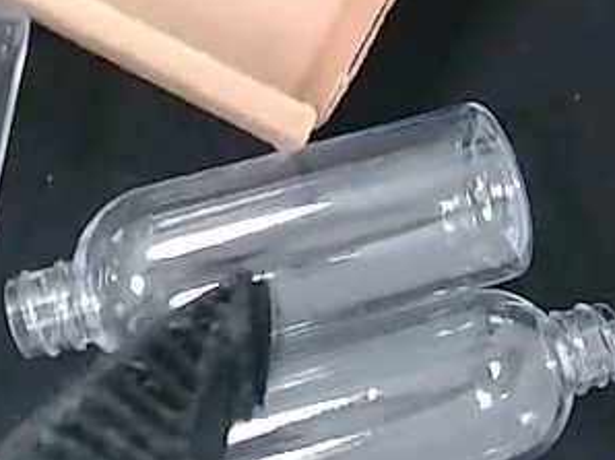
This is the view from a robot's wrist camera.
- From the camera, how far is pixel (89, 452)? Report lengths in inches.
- 3.9 inches.
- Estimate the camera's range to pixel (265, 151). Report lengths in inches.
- 8.9 inches.
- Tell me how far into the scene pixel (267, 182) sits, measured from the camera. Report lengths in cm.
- 19.8 centimeters.
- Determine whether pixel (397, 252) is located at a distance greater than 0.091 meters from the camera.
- Yep.
